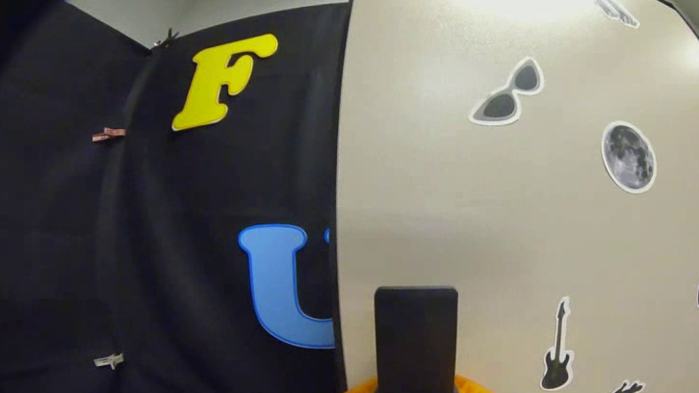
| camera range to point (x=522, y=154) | 0.137 m. |
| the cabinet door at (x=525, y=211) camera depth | 0.132 m. |
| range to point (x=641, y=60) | 0.130 m. |
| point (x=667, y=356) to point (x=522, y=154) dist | 0.183 m. |
